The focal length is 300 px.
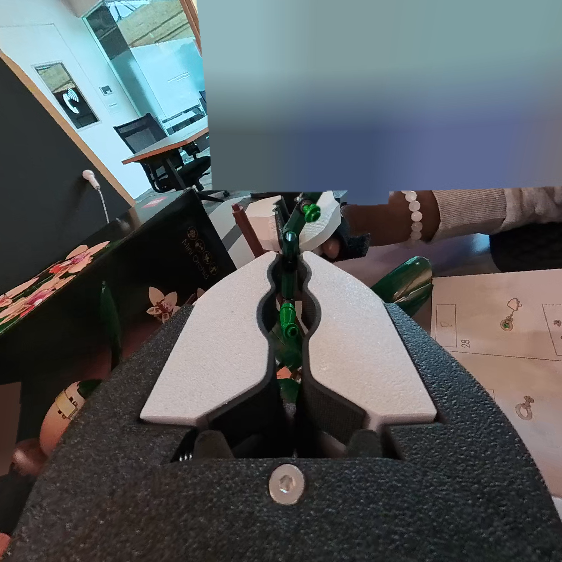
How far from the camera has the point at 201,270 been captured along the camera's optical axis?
0.279m

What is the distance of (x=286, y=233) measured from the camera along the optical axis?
141mm

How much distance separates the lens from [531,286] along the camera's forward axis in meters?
0.280

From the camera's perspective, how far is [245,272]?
0.367ft

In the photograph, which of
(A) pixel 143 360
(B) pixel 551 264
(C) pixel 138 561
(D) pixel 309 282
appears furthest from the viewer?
(B) pixel 551 264

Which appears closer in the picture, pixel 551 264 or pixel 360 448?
pixel 360 448

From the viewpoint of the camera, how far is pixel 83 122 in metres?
4.416

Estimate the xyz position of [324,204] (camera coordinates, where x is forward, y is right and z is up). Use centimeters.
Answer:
(18.3, 2.7, 4.7)

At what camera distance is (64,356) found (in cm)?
18.3

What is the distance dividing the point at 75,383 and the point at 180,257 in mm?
115

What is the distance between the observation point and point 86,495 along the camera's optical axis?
54 mm

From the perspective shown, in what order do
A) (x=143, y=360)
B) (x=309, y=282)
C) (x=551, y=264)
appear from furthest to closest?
1. (x=551, y=264)
2. (x=309, y=282)
3. (x=143, y=360)

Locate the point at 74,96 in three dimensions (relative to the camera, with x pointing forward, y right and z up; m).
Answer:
(4.318, -2.951, 2.640)

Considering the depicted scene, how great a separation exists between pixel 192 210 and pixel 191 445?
0.778 ft

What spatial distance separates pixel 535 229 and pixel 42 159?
507mm

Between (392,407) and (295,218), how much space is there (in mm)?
99

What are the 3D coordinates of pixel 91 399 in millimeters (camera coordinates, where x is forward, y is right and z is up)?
(70, -43, -27)

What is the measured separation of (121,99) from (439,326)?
20.132 ft

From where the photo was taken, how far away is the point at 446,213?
0.953ft

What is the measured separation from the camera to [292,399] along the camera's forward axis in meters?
0.178

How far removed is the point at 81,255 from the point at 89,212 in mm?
122

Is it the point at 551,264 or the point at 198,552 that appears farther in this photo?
the point at 551,264
